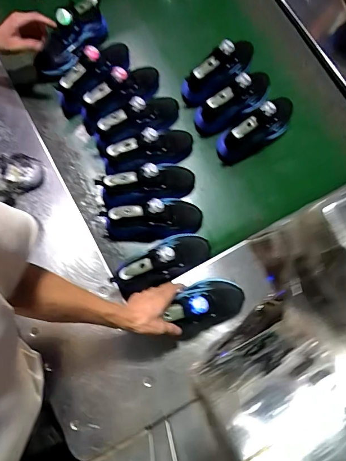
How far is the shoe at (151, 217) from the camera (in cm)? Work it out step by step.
Opposite edges: (105, 230), (201, 210)
True span across the line of sight ~ 22.6 cm
Span in the image = sqrt((201 - 105)**2 + (230 - 210)**2) = 98 px
Focal length ~ 330 px
Depth = focal length * true span / span in the image = 330 * 22.6 / 98 = 76.1 cm
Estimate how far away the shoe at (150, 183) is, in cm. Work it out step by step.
Opposite edges: (101, 191), (194, 177)
True span across the line of sight ~ 22.7 cm
Span in the image = sqrt((194 - 101)**2 + (191 - 177)**2) = 94 px
Depth = focal length * true span / span in the image = 330 * 22.7 / 94 = 79.7 cm
